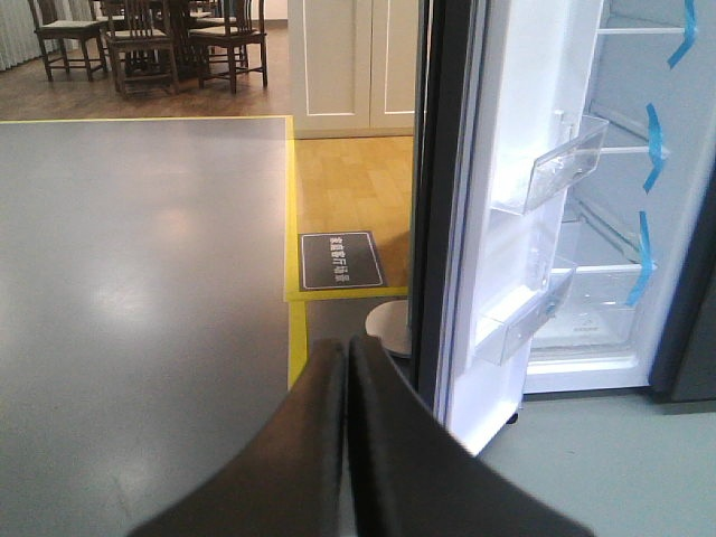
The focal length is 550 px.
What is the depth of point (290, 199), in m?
2.613
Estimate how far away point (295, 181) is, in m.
2.831
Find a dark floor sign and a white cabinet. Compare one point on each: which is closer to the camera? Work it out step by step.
Dark floor sign: pixel (340, 260), depth ~ 207.2 cm
White cabinet: pixel (351, 62), depth ~ 343.6 cm
Depths: 207.2 < 343.6
Answer: dark floor sign
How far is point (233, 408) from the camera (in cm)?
139.8
